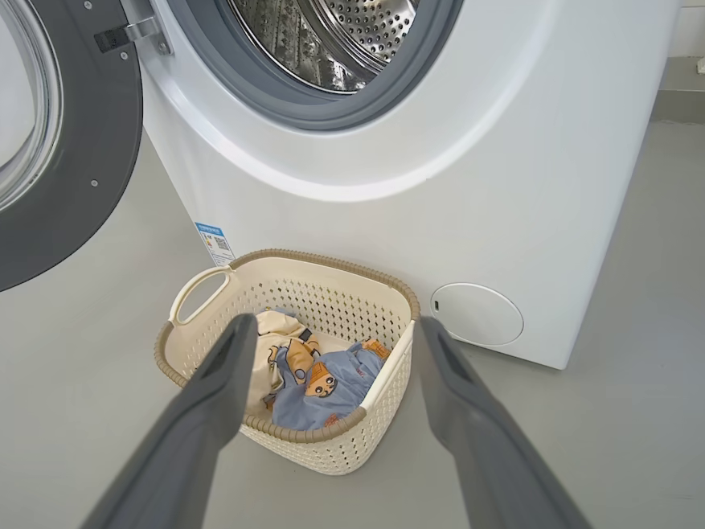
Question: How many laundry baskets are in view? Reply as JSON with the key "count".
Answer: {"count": 1}

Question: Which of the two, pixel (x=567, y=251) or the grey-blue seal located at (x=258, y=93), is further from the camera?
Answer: The grey-blue seal located at (x=258, y=93), by depth.

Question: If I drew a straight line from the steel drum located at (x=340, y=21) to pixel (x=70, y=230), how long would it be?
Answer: Best guess: 17.9 inches.

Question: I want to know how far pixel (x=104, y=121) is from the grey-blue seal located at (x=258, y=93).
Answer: 7.0 inches

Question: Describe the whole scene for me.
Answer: A white front-loading washing machine stands on a plain grey floor. In front of it is a cream basket with a tan rim, holding some blue and beige fabric with cartoon-like designs. Two grey gripper fingers reach in from the bottom of the view.

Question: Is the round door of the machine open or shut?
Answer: Open

